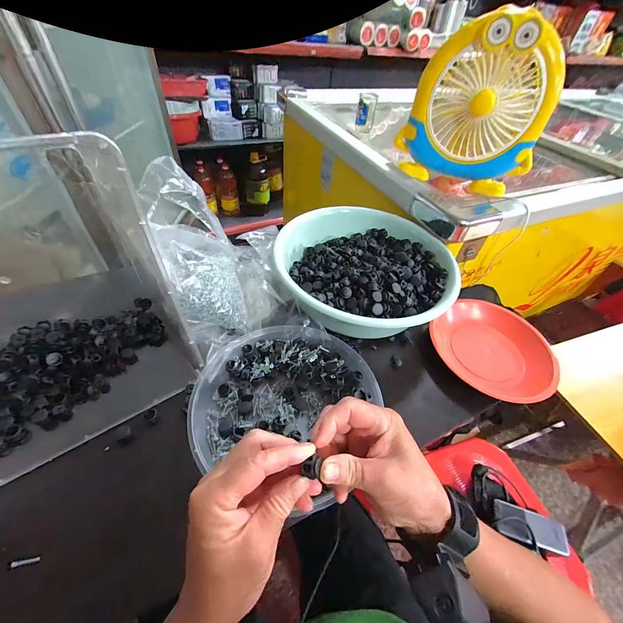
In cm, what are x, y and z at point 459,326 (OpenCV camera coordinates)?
(24.7, 2.6, 48.1)

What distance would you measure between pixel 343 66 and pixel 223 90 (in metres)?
0.777

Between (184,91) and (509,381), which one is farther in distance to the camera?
(184,91)

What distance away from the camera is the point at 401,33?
158.9cm

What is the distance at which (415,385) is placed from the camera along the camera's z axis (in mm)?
435

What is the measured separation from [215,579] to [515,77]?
2.603ft

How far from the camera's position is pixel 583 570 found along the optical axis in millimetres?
537

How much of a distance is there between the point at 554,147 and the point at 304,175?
943 millimetres

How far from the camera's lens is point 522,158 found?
0.568 metres

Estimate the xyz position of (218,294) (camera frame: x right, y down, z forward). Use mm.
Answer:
(-130, -24, 407)

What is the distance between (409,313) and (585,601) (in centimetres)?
31.5

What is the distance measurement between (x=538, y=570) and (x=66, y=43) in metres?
1.561

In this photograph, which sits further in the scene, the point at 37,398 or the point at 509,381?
the point at 509,381

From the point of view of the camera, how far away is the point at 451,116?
21.98 inches

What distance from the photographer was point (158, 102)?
1.106 meters

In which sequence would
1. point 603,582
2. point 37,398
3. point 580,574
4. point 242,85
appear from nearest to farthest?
point 37,398, point 580,574, point 603,582, point 242,85

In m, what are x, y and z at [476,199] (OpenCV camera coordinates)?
(0.364, -0.245, 0.636)

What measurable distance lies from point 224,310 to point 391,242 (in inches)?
13.23

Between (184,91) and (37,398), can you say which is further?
(184,91)

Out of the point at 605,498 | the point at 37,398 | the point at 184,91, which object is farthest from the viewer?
the point at 184,91

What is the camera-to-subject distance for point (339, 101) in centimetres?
104.1

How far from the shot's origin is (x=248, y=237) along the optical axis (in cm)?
50.2

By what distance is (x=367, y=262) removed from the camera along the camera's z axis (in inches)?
19.09
